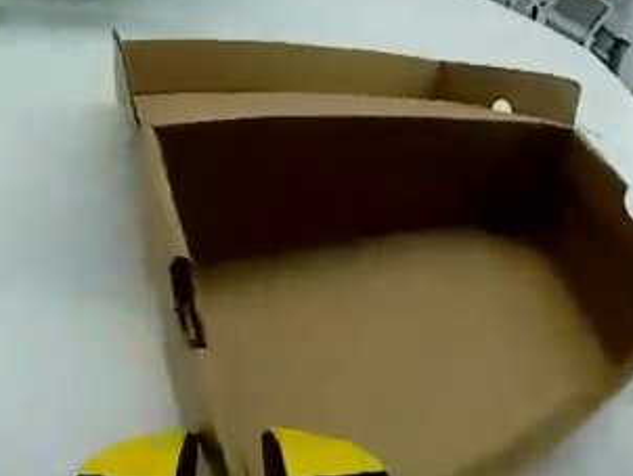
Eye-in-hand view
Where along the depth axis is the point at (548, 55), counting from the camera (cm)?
around 75.9 cm
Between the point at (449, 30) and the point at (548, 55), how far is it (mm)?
around 297 mm
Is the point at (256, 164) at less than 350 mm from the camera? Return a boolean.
true
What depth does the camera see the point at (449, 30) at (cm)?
around 62.8 cm
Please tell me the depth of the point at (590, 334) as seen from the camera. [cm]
around 26.7 cm
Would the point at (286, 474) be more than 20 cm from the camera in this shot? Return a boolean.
false
